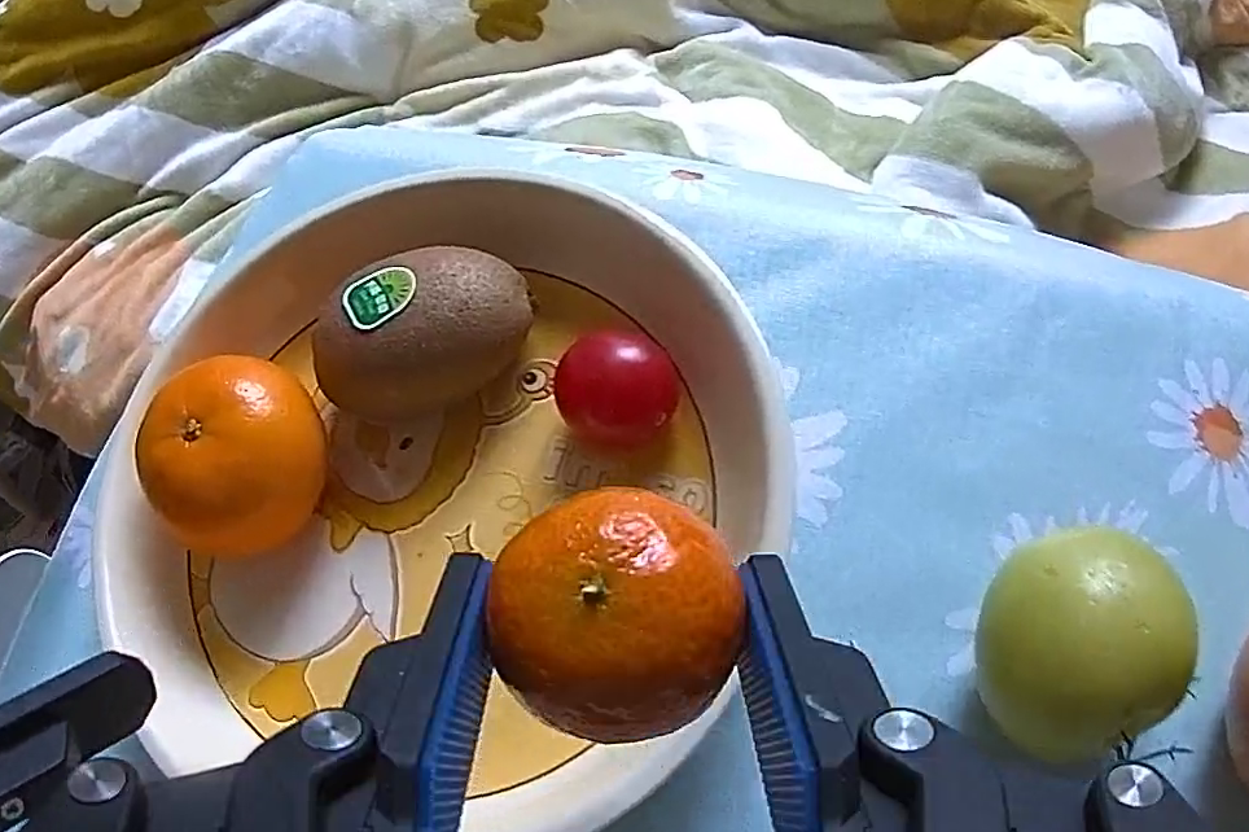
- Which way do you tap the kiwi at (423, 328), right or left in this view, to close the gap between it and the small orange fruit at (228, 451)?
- Left
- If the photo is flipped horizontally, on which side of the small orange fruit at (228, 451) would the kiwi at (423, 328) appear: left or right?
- Left
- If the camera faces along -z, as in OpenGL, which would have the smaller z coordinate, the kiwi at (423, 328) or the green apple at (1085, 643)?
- The kiwi
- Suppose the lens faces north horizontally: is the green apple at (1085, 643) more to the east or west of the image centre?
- East
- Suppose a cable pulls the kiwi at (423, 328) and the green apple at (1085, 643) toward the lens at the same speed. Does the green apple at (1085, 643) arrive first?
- Yes
